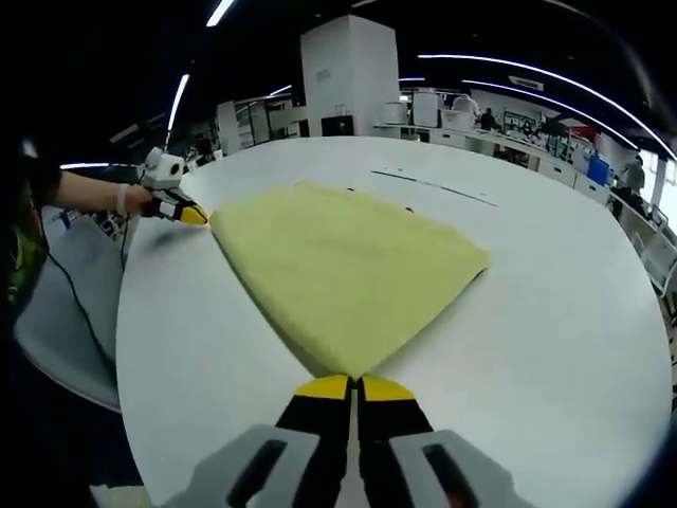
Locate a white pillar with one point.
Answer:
(344,74)

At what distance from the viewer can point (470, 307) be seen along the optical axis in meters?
0.162

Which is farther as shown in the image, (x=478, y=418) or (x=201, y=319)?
(x=201, y=319)

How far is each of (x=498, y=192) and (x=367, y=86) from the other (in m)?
2.774

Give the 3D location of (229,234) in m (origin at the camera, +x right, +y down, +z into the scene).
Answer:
(-0.170, -0.050, 0.275)

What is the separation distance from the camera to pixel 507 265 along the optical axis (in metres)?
0.199

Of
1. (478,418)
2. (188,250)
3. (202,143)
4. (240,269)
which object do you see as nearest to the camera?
(478,418)

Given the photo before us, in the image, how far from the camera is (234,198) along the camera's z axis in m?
0.428

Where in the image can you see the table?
[550,306]

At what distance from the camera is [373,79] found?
2.106 metres

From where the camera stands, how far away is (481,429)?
0.293 feet

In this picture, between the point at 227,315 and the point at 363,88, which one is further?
the point at 363,88

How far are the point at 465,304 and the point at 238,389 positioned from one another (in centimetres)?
18.4

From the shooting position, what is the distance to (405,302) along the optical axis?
0.508 feet

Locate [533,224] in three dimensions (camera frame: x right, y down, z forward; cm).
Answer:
(29.7, -7.3, 26.9)

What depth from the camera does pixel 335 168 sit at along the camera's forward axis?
517 millimetres

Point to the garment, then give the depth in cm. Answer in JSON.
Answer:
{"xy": [344, 270], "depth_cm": 18.8}

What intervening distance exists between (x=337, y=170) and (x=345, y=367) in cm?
48.5

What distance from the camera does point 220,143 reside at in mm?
4407

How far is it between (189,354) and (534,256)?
37.6cm
